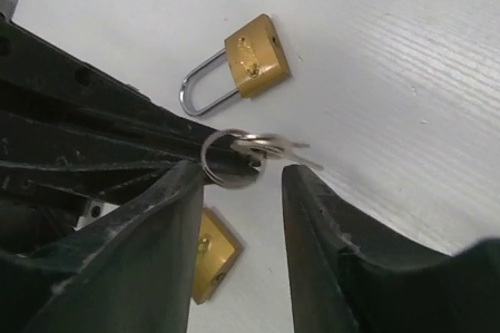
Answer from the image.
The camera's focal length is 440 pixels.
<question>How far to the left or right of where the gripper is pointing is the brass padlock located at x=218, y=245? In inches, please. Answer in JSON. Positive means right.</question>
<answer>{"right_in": -0.9}</answer>
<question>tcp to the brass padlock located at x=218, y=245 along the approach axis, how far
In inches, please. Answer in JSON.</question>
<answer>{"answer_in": 2.7}</answer>
